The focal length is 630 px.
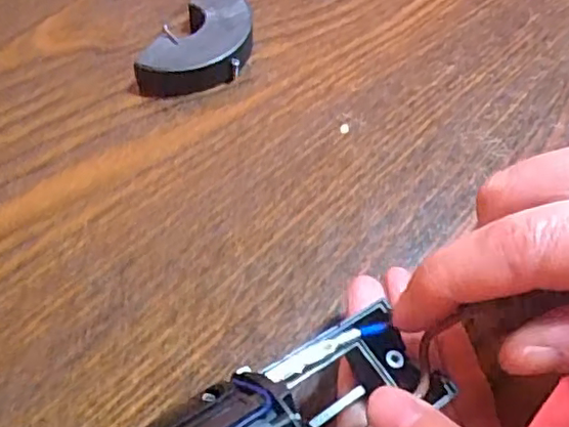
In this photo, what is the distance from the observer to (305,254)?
21.7 cm

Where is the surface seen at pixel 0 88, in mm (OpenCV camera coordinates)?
(-116, -51, 258)

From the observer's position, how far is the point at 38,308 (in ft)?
0.668

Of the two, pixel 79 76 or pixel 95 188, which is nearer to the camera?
pixel 95 188

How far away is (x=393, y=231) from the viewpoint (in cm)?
22.4

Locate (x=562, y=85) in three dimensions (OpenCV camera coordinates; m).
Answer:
(0.118, -0.054, 0.267)

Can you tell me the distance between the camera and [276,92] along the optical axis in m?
0.263

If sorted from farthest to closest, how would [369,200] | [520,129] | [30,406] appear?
[520,129] → [369,200] → [30,406]

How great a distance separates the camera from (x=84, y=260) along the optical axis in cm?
21.4

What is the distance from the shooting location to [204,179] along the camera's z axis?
9.24 inches

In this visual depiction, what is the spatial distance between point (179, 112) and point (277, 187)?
0.055 meters

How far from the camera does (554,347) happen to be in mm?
140

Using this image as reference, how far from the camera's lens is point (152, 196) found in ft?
0.757

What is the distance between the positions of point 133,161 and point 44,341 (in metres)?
0.075

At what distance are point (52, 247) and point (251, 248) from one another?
0.222 ft

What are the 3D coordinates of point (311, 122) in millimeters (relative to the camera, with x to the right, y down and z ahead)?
(11, -36, 253)

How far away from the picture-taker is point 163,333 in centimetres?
19.9

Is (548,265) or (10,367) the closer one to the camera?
(548,265)

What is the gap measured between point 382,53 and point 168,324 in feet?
0.500

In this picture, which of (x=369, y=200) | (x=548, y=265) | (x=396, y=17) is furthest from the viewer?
(x=396, y=17)

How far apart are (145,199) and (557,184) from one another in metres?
0.140
